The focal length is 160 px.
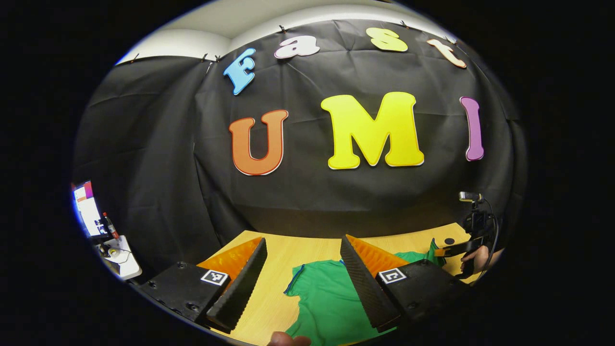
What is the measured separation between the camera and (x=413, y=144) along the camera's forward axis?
430 mm

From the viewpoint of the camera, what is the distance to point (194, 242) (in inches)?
22.52

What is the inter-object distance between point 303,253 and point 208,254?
22.34 inches

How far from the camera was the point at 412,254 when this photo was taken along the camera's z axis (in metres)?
0.34

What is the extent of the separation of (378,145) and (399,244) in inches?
17.33

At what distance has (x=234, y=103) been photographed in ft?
2.05

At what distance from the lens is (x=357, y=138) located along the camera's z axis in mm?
493

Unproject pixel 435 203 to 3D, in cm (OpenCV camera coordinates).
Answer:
(50.7, 12.6, 43.2)

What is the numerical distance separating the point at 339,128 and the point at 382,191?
0.976 ft

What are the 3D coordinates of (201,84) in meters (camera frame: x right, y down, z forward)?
(-0.665, -0.650, 0.633)

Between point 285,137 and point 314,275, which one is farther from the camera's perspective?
point 285,137

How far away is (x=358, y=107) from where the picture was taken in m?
0.47

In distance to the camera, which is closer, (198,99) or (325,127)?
(325,127)

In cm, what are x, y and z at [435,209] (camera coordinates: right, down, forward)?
(52.1, 15.9, 44.1)

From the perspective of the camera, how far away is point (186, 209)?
58.0 centimetres

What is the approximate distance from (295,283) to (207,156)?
72.9 cm

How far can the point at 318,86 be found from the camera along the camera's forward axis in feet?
1.63

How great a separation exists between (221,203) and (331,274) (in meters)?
0.63

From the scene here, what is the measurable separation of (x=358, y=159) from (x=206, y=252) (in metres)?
0.92

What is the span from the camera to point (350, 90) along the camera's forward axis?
467mm

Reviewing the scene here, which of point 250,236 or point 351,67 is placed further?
point 250,236
